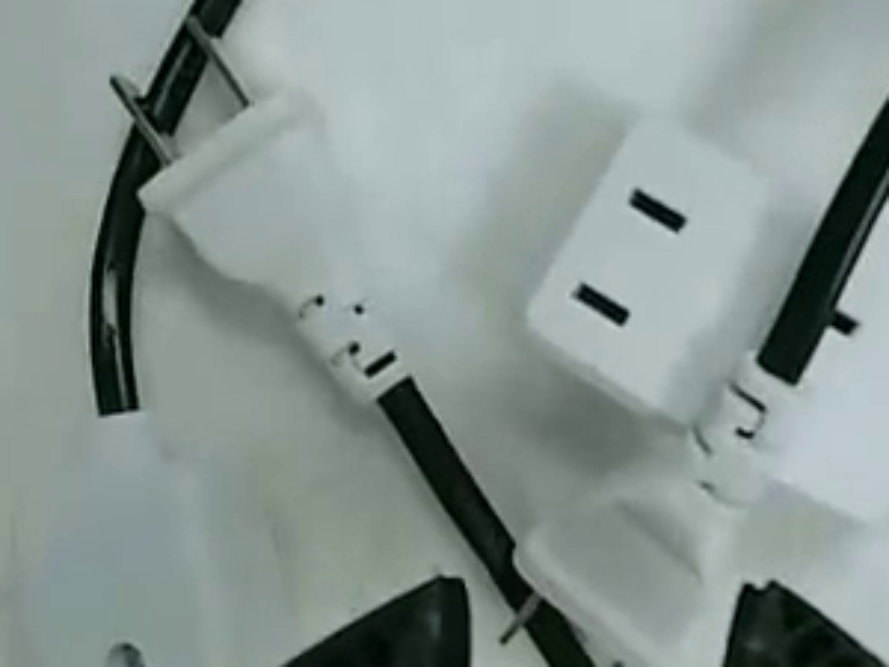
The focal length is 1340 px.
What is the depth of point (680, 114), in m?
0.168
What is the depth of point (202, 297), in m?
0.189
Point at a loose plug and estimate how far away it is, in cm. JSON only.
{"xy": [614, 585], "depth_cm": 16.3}
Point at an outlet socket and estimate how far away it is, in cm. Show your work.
Position in the image: (632, 265)
Opposite edges: (599, 387), (733, 160)
Apparent size = √((733 - 599)² + (387 - 160)²) = 264 px
Actual size ≈ 2.9 cm
Depth = focal length × actual size / apparent size = 1340 × 2.9 / 264 = 14.7 cm
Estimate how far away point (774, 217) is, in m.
0.148
